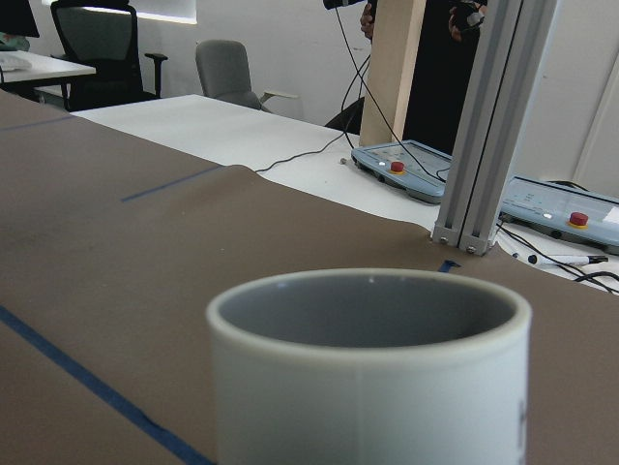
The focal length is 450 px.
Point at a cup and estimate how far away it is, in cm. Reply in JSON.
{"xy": [364, 365], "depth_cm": 9.6}
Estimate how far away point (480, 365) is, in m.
0.099
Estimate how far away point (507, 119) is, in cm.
44.9
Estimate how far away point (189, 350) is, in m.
0.360
